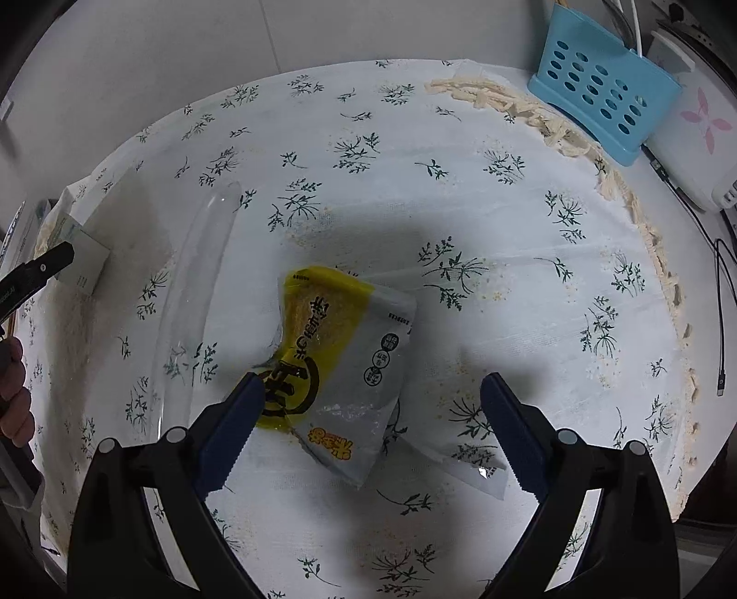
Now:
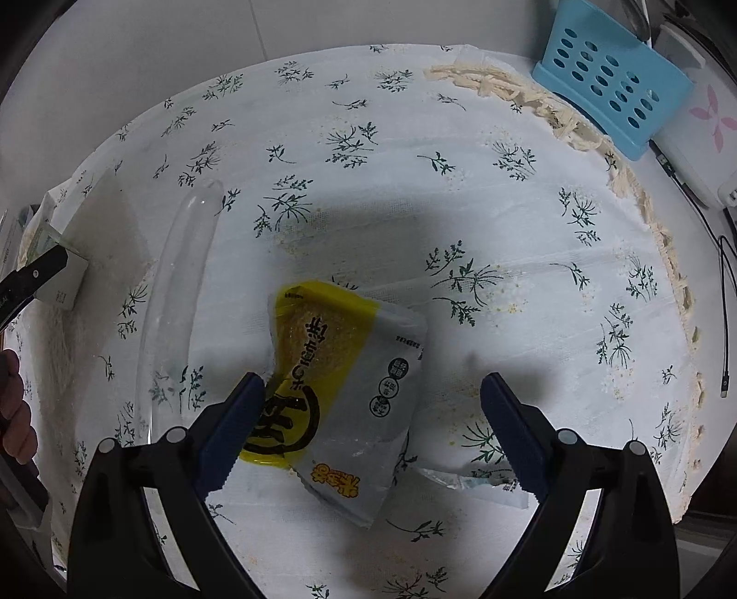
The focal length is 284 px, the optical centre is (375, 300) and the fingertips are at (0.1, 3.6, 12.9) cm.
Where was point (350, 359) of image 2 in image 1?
[347, 334]
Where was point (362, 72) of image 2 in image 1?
[368, 86]
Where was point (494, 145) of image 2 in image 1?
[486, 153]
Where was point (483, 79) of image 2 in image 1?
[479, 92]
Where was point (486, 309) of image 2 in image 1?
[472, 296]
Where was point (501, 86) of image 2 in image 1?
[496, 99]
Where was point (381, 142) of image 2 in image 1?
[383, 151]
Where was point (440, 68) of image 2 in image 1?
[439, 82]
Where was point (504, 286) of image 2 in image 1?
[489, 276]
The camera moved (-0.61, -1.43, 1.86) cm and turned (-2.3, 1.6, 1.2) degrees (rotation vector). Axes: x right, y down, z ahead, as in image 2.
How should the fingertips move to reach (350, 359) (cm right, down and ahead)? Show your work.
Match in image 1: (347, 334)
Lens distortion: small
Corrected for the turn = (347, 334) rotated by (2.3, -1.6, -1.2) degrees = (340, 323)
Shift in y = 323 - 359 = -36 px
Pixels from centre = 323 - 300 = 23 px
Depth = (focal length × move down - pixels from centre × move ahead) / shift = (284 × (-1.43) - 23 × 1.86) / (-36) = (-406.12 - 42.78) / (-36) = -448.9 / (-36) = 12.5 cm
Right of the camera = (x - centre x) × depth / focal length = (350 - 375) × 12.5 / 284 = -1.1 cm
Down from the camera = (y - centre y) × depth / focal length = (359 - 300) × 12.5 / 284 = 2.6 cm
Offset = (right, down, depth) - fingertips = (-1.1, 2.6, 12.5) - (0.1, 3.6, 12.9) = (-1.2, -1.0, -0.4) cm
Is that point where the fingertips would close? maybe
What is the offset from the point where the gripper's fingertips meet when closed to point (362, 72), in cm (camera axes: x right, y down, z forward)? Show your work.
Match in image 1: (368, 86)
Lens distortion: too large to triangulate
Depth ≈ 19.9 cm
Right of the camera ≈ -1.2 cm
Down from the camera ≈ -21.1 cm
Offset = (right, down, depth) - fingertips = (-1.2, -21.1, 19.9) - (0.1, 3.6, 12.9) = (-1.3, -24.7, 7.0) cm
Is that point where the fingertips would close? no
